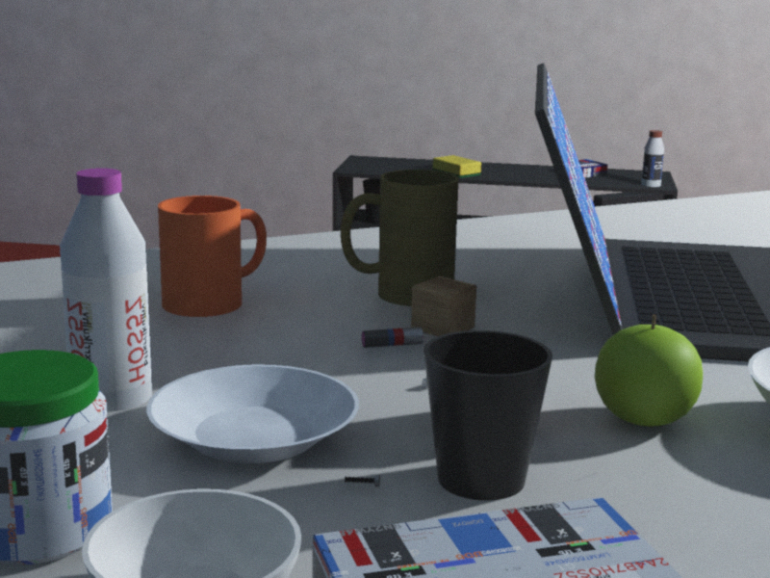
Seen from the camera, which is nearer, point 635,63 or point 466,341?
point 466,341

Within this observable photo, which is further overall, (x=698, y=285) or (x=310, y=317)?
(x=698, y=285)

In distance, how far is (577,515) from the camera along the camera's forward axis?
0.560 meters

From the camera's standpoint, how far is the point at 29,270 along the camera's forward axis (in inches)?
44.75

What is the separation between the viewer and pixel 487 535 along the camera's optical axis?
54.0cm

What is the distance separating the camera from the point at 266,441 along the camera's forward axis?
0.762 m

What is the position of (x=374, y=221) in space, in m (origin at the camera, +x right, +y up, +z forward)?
(-0.025, 0.168, 2.824)

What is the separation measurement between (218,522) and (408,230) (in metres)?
0.460

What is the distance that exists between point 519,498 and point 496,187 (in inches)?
144.57

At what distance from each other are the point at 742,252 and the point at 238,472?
692 millimetres

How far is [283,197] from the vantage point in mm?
4465

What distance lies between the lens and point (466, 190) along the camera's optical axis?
434.3 centimetres

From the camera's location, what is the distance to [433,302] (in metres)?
0.970

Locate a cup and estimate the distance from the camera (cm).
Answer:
(485, 409), 67.1 cm

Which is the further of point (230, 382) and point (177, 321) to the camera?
point (177, 321)

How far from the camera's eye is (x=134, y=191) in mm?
4555

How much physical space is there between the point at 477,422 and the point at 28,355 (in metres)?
0.262

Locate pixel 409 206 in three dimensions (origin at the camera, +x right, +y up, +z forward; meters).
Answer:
(0.022, 0.074, 1.025)

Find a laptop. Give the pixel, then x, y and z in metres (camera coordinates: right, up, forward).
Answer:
[662,273], at (0.275, 0.016, 1.129)
